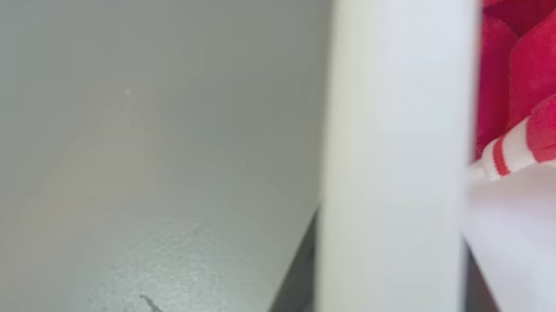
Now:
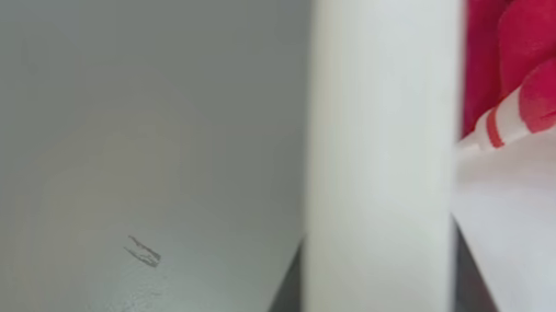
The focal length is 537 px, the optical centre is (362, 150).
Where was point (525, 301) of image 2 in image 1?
out of view
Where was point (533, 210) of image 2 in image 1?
[534, 240]
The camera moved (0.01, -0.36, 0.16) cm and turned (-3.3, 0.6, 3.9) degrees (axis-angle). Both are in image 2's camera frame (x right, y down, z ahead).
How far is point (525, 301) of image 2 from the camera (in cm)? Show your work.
In image 1: out of view, so can't triangulate
Estimated depth ~ 15.4 cm
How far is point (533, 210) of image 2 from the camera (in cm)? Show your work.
In image 1: (534, 240)
Lens distortion: small
With the camera's turn undone = (534, 240) rotated by (3.3, -0.6, -3.9) degrees = (531, 197)
Disparity in y = 197 - 210 = -13 px
Pixels from centre = 197 - 150 = 47 px
Depth = (focal length * move down - pixels from centre * move ahead) / disparity = (537 * (-0.36) - 47 * 0.16) / (-13) = (-193.32 - 7.52) / (-13) = -200.84 / (-13) = 15.4 cm
